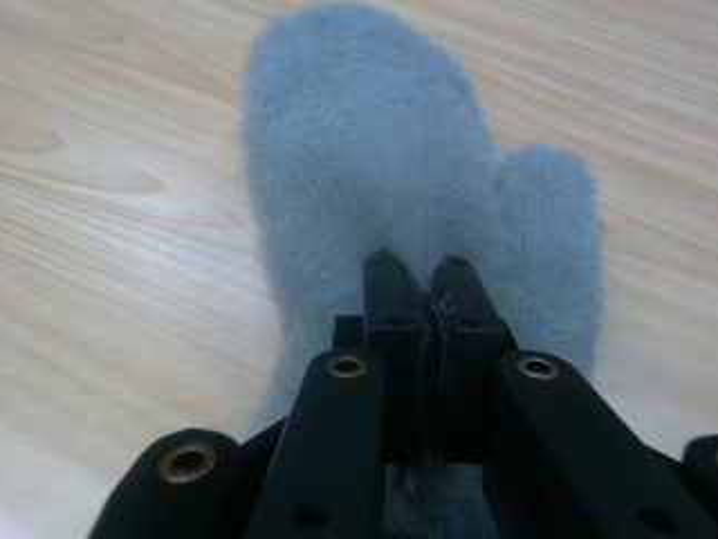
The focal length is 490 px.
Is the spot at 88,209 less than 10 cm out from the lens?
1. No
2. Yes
1.
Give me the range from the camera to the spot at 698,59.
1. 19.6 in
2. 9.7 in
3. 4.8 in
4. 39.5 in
2.
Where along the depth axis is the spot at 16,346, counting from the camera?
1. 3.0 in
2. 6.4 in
2.
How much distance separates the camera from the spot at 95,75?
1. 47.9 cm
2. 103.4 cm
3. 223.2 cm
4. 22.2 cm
4.
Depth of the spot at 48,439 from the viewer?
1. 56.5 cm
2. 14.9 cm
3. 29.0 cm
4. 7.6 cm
2.
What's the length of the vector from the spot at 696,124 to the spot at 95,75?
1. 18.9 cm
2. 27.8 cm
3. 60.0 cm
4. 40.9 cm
2.
